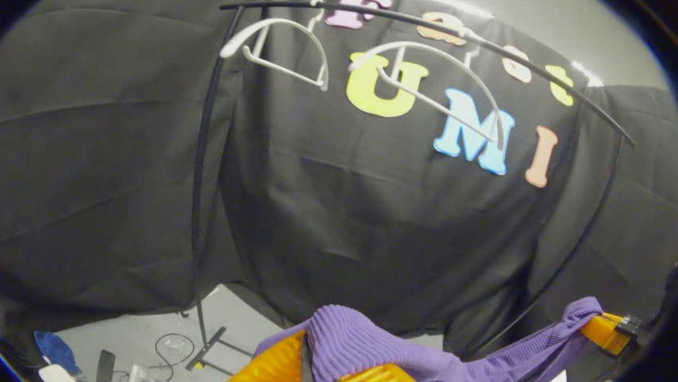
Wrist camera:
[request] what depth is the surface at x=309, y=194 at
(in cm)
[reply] 102.3 cm
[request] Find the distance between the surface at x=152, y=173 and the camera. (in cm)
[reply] 70.1 cm
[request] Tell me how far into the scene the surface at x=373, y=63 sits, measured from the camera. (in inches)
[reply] 38.3 in
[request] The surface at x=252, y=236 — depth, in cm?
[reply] 109.1 cm
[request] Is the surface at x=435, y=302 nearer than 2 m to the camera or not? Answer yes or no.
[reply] yes
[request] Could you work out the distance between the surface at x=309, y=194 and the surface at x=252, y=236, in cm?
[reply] 35.7 cm
